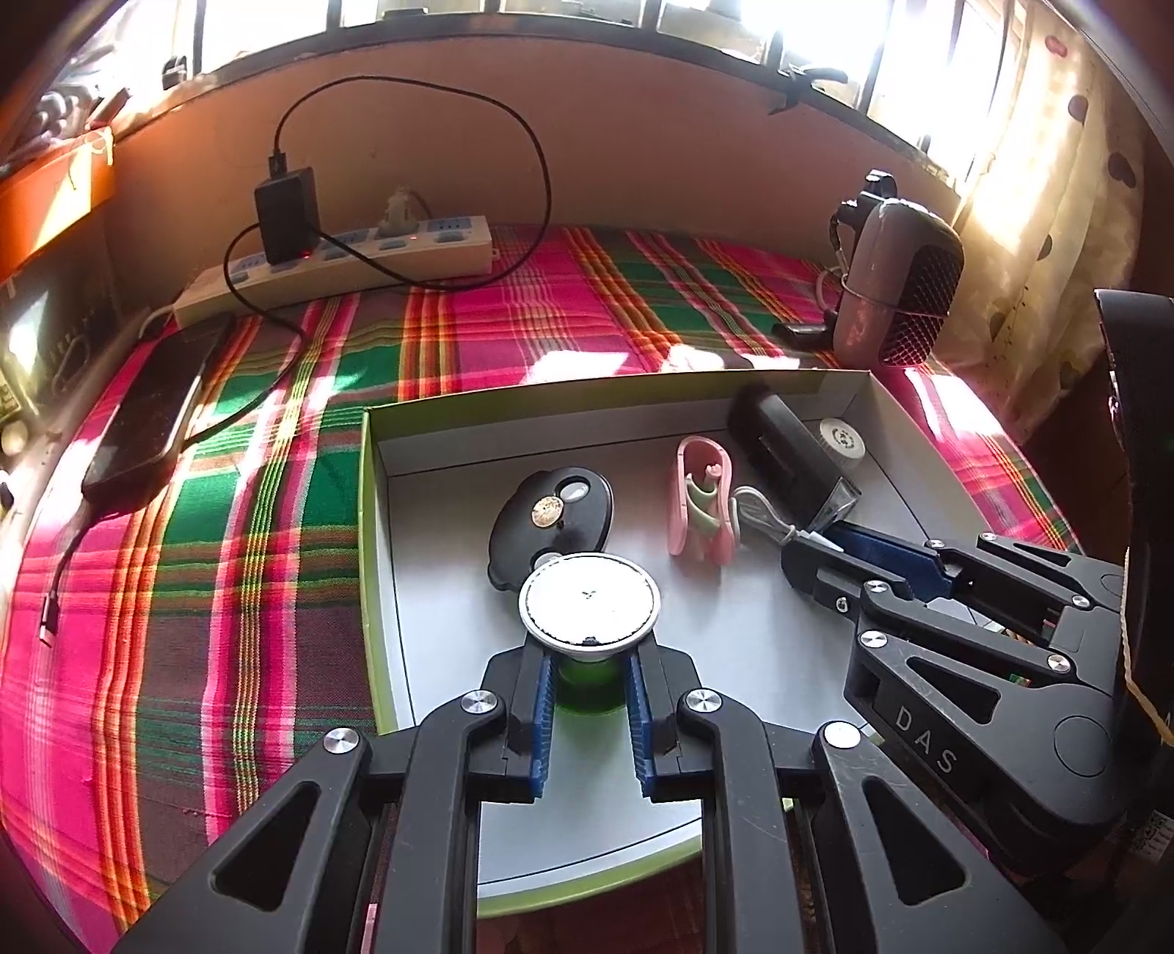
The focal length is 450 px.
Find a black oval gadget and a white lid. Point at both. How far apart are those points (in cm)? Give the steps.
Black oval gadget: pixel (550, 525), depth ≈ 13.6 cm
White lid: pixel (590, 606), depth ≈ 10.5 cm
Difference in the image plane ≈ 2.1 cm
Depth difference = 13.6 − 10.5 = 3.1 cm
Distance = √(difference in the image plane² + depth difference²) = √(2.1² + 3.1²) = 3.7 cm
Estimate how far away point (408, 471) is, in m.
0.16
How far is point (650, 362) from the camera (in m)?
0.23
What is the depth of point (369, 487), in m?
0.12
